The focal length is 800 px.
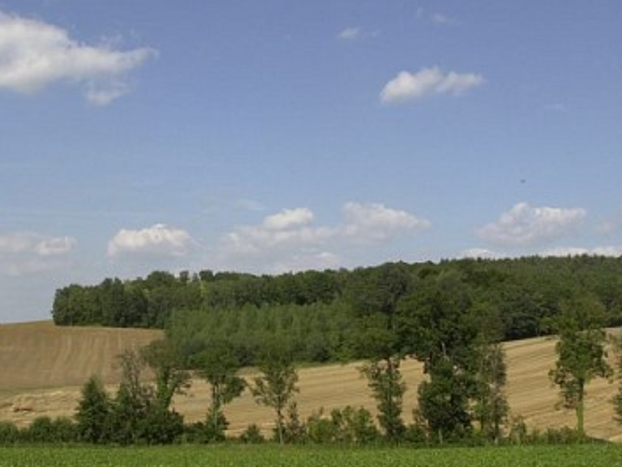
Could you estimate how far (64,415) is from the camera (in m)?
67.8

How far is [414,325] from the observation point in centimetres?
6267

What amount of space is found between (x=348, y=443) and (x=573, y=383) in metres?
16.8

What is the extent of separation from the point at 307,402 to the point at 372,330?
16714 mm

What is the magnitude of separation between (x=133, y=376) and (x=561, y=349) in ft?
108

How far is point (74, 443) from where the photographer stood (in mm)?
57599

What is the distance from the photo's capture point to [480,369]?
202 feet

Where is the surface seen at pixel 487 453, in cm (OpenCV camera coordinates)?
(907, 1164, 4305)

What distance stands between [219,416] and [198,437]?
5.10 meters

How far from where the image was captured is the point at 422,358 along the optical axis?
206 feet

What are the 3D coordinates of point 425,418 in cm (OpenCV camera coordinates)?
(834, 1387, 6052)

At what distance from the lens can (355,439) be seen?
2334 inches

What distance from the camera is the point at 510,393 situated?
78.5 meters

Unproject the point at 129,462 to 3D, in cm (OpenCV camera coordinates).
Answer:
(-877, 1119, 3730)

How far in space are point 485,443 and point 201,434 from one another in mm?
21131

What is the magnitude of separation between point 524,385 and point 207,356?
3291cm

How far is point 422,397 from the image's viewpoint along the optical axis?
199ft

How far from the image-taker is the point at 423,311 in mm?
62852
